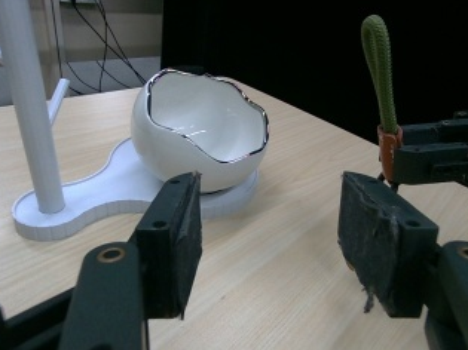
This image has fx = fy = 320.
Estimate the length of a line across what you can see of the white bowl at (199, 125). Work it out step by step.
Real size ≈ 12.8 cm
Edge pixels: (132, 111), (265, 152)
Size in the image = sqrt((265 - 132)^2 + (152 - 111)^2) = 139 px
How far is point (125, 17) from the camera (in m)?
1.66
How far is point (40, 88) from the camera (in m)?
0.22
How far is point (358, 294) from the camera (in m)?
0.27
